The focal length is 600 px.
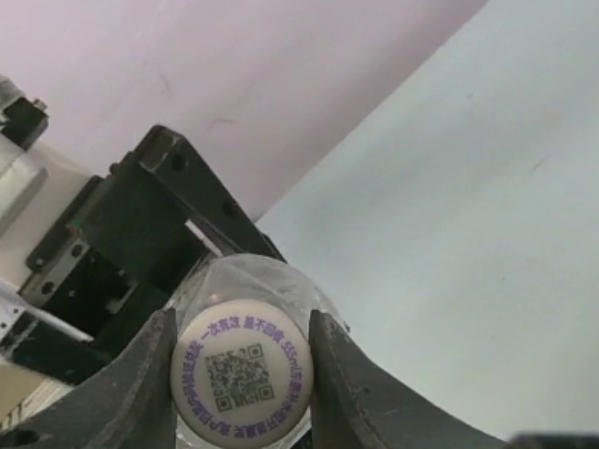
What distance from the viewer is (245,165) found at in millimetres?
848

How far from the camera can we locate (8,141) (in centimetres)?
22.1

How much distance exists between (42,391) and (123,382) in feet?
3.354

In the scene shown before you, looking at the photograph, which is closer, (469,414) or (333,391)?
(333,391)

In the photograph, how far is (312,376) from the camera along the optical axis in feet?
0.352

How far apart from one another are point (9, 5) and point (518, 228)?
0.576m

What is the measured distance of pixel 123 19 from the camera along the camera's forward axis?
68.0cm

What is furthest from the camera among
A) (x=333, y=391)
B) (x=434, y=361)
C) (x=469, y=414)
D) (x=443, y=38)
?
(x=443, y=38)

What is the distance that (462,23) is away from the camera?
32.53 inches

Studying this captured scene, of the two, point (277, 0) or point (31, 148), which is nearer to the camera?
point (31, 148)

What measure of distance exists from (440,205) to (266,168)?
0.963ft

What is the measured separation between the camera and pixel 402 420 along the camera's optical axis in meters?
0.083

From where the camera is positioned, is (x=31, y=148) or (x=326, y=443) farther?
(x=31, y=148)

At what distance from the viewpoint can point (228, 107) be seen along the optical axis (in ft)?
2.582

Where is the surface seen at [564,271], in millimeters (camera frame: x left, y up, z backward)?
(-229, -41, -533)

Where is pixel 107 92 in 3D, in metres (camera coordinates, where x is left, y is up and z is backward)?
(0.235, 0.162, -0.721)

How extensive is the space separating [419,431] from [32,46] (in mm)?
704

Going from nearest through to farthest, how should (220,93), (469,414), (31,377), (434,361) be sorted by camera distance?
(469,414)
(434,361)
(220,93)
(31,377)

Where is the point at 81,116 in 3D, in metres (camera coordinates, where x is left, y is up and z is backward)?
(0.271, 0.134, -0.729)

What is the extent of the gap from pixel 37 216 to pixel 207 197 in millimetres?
72

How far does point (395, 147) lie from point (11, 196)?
572mm

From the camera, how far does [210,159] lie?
0.823 metres

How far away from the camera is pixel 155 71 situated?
2.382 feet
